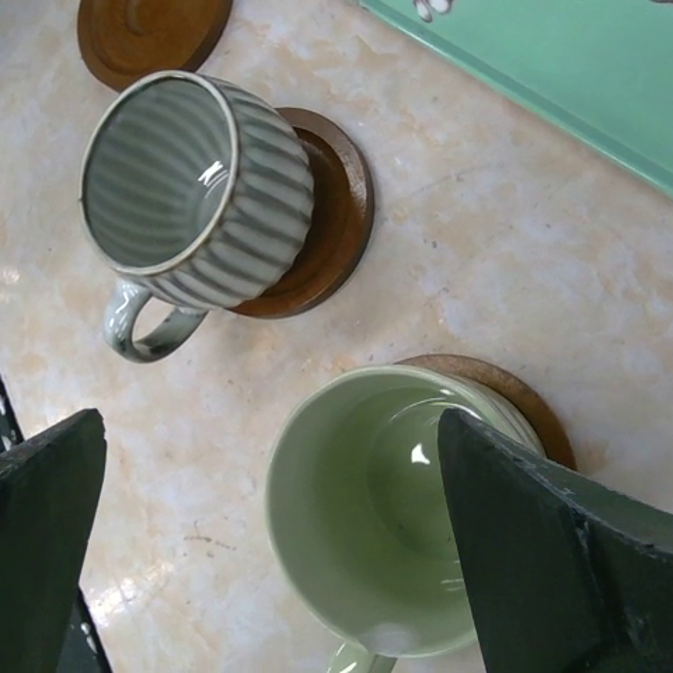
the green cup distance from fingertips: 11.4 cm
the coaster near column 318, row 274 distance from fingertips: 15.7 cm
